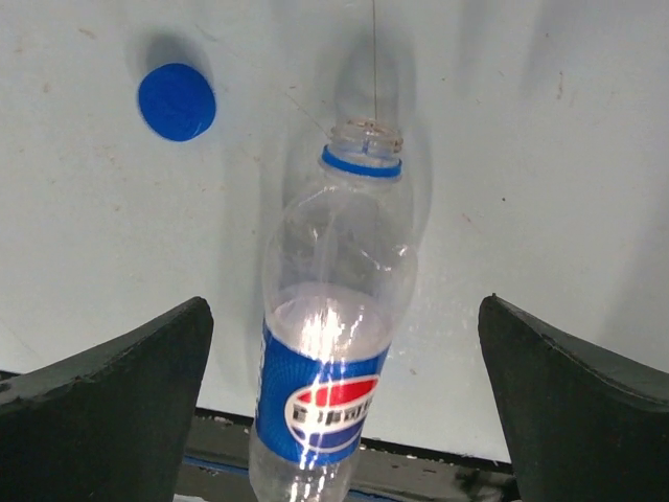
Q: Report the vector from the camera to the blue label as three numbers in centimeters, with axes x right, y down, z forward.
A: (-1.4, 6.3, 19.9)
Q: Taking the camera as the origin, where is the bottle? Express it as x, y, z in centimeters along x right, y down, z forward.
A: (0.2, 2.1, 18.5)
